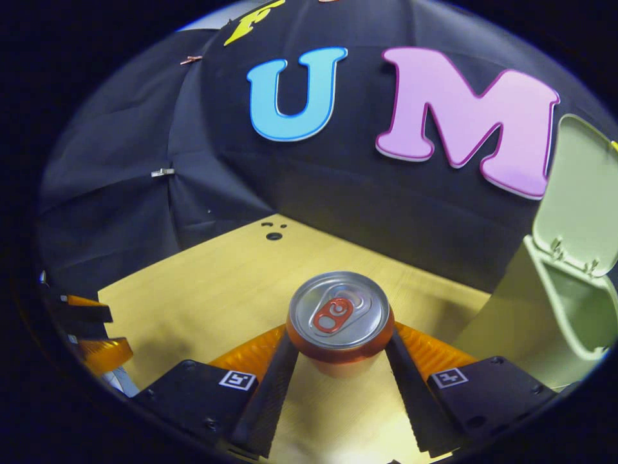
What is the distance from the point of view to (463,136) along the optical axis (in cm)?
25.3

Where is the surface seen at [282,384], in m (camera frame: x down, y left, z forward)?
(0.084, 0.017, 0.075)

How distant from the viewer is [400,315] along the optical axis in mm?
370

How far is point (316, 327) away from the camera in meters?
0.094

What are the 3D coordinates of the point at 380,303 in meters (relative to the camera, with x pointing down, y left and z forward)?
(0.042, -0.036, 0.097)

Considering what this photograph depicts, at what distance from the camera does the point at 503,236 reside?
0.935 ft

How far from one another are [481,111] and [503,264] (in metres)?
0.376

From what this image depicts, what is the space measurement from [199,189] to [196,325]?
2.134 feet

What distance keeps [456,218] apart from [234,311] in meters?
0.516

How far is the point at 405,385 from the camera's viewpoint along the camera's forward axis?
0.063 metres

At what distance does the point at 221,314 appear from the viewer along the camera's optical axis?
38.0cm

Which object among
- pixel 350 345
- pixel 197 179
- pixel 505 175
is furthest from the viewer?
pixel 197 179

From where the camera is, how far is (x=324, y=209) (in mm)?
614

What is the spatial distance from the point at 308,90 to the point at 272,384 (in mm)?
543

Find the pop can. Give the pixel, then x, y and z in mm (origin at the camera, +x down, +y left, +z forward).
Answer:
(340, 320), at (50, -14, 94)

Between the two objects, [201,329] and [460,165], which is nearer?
[460,165]

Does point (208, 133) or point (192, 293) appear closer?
point (192, 293)

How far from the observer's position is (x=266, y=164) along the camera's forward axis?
622 mm
